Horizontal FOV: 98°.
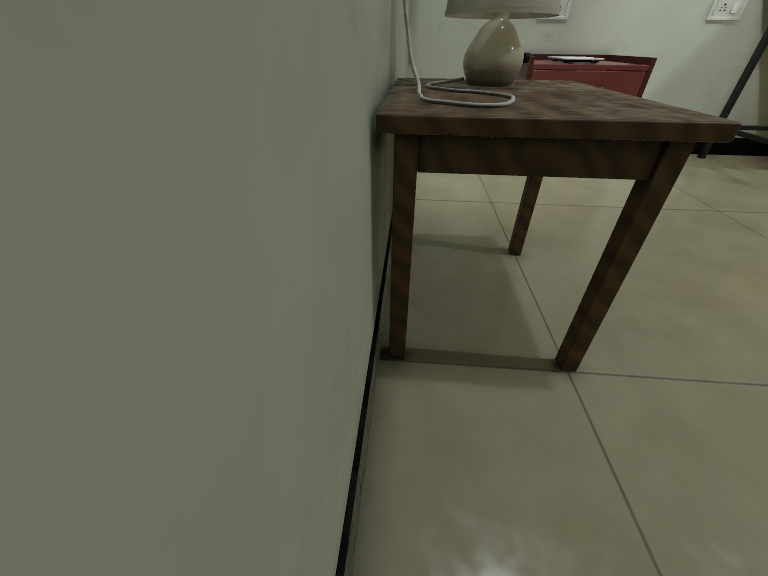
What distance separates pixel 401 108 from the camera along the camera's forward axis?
39.9cm

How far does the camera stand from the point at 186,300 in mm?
75

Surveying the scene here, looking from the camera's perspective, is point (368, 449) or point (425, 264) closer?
point (368, 449)

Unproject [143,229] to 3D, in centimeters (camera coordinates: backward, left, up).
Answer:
(-6.2, 4.4, 1.1)

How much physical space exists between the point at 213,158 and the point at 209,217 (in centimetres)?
1.5

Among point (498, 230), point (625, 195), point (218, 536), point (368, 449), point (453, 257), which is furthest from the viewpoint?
point (625, 195)

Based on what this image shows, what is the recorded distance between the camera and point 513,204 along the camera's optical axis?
123.6 cm

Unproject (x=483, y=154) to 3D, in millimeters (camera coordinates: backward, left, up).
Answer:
(-406, -121, 162)

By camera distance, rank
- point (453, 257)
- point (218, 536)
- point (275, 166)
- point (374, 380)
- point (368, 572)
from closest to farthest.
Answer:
point (218, 536)
point (275, 166)
point (368, 572)
point (374, 380)
point (453, 257)

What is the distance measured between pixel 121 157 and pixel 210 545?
98mm

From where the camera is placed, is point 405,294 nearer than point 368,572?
No

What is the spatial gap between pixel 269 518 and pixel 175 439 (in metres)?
0.083

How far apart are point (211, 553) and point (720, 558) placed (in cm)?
57.9

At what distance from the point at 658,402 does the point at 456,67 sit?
1727 millimetres

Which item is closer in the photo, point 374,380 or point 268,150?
point 268,150

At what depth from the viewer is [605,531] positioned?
0.408 meters

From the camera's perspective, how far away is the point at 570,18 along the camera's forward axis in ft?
5.061

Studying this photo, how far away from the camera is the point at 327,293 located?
0.212m

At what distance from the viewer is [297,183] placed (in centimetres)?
14.5

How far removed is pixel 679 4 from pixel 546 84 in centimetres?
155.8

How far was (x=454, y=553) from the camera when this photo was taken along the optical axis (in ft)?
1.277

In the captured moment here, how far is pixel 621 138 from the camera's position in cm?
36.1

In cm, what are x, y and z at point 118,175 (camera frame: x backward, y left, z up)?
(-5.6, 4.4, 1.9)
